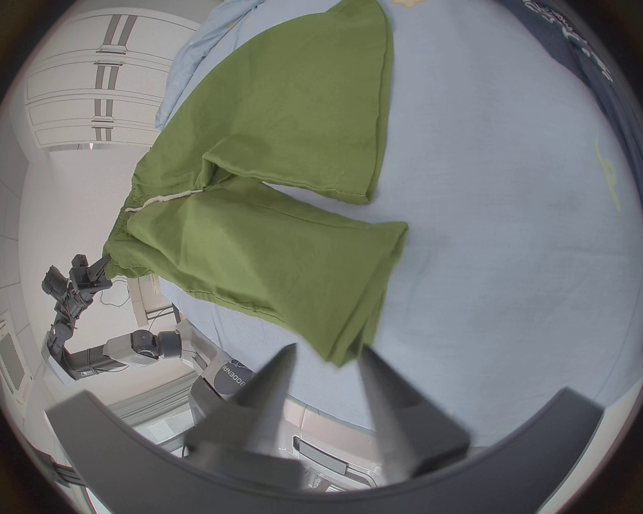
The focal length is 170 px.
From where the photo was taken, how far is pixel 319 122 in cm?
12.2

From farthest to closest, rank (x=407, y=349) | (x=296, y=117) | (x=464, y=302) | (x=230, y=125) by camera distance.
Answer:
(x=230, y=125)
(x=296, y=117)
(x=407, y=349)
(x=464, y=302)

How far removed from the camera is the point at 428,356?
9.8cm

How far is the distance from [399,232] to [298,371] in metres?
0.175

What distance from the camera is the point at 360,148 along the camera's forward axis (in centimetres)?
10.5

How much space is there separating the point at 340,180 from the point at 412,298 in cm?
9.3

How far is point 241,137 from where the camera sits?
15.8cm

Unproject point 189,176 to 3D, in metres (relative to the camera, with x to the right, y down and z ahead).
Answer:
(-0.191, -0.117, 0.200)

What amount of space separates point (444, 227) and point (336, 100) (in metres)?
0.126

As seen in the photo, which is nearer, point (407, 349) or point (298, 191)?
point (407, 349)

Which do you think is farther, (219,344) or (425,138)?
(219,344)

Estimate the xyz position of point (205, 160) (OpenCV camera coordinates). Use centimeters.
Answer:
(-12.4, -10.4, 15.0)

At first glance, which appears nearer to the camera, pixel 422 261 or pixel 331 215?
pixel 422 261

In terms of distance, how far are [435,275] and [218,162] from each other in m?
0.201

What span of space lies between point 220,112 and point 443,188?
0.252m

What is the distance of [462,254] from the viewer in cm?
8.4

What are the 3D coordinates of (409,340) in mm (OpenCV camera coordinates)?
(61, 57, 105)

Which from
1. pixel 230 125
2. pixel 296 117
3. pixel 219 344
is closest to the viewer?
pixel 296 117

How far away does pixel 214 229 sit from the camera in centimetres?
16.4

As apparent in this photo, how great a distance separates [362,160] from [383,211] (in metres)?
0.038

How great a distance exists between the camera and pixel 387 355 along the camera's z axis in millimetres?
115

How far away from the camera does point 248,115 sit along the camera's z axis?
162 mm

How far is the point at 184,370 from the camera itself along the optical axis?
6.553ft
